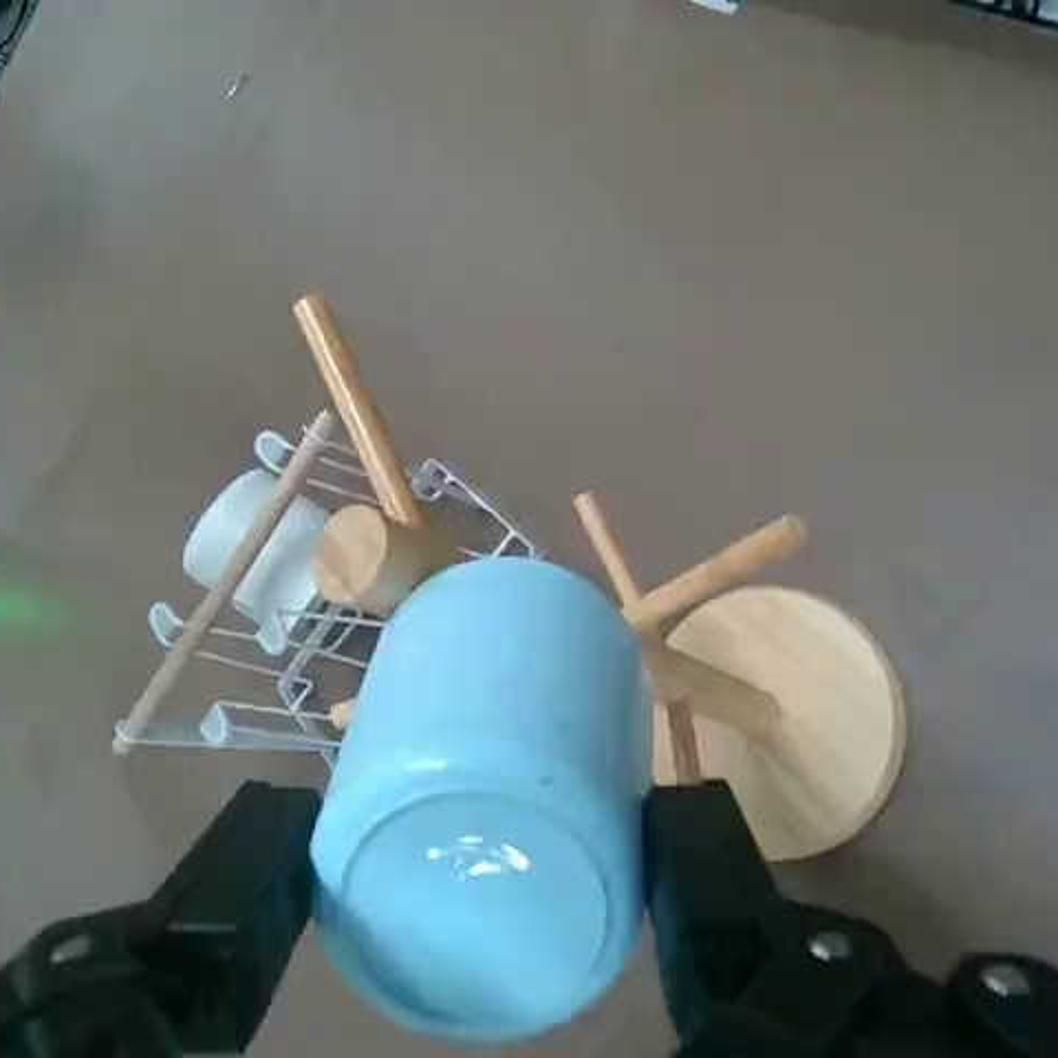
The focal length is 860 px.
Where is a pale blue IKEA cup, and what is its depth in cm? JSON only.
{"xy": [474, 847], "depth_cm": 11.9}
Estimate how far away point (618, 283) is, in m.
0.62
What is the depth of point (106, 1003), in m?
0.09
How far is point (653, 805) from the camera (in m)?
0.13
